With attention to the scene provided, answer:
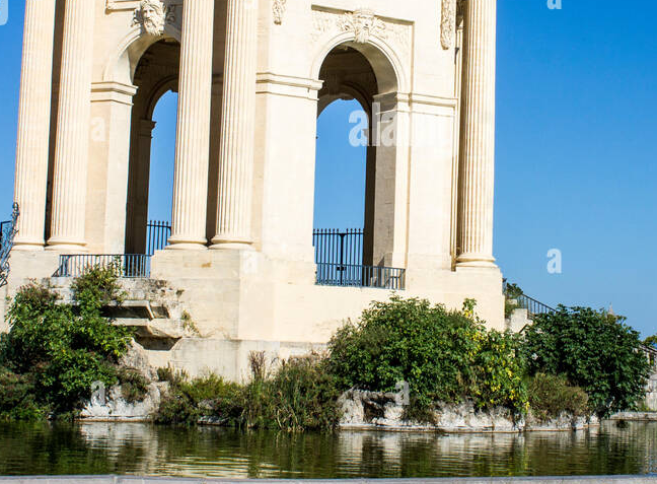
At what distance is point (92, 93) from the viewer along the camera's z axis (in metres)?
35.7

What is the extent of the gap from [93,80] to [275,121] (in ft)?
18.9

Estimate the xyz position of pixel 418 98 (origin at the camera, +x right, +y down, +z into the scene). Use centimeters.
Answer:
(249, -396, 3564)

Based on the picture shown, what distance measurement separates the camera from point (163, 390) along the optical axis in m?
30.6

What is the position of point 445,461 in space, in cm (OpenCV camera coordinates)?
(196, 365, 2166)

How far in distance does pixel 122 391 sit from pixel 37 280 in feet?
14.2

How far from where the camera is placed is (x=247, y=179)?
32.3m

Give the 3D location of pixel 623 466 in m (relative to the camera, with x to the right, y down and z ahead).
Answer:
(4.89, 3.72, 21.43)

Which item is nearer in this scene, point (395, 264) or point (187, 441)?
point (187, 441)

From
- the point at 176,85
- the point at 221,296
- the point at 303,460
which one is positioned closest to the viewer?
the point at 303,460

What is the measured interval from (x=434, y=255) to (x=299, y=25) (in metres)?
7.29

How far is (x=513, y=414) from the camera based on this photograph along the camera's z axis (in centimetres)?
3091

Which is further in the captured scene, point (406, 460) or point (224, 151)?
point (224, 151)

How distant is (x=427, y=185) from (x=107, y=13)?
32.7 feet

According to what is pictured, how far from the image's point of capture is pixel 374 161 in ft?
134

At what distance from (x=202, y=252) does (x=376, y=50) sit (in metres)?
7.87

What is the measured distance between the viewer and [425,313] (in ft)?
103

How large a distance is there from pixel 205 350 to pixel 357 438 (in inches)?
228

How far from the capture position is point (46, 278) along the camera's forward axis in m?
32.3

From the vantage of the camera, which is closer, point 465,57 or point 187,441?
point 187,441

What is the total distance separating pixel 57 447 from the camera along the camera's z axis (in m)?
22.2

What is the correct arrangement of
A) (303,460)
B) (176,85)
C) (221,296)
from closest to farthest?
(303,460), (221,296), (176,85)

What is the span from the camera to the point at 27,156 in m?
35.0
